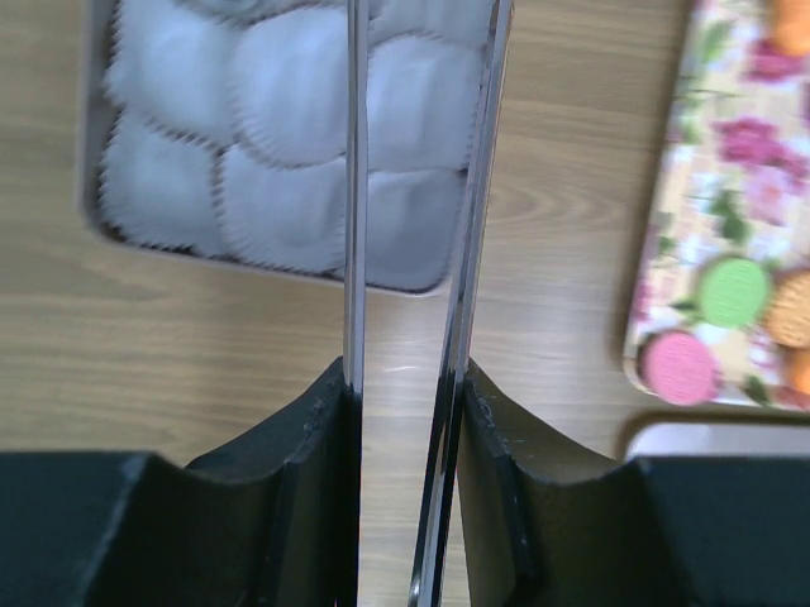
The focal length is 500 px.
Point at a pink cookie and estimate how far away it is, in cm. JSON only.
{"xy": [679, 366], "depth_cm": 30.4}
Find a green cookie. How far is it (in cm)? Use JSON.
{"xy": [735, 287], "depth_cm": 30.1}
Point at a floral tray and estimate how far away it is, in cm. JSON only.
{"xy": [732, 192], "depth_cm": 29.6}
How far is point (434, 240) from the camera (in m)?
0.29
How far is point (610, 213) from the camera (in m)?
0.30
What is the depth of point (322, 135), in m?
0.26
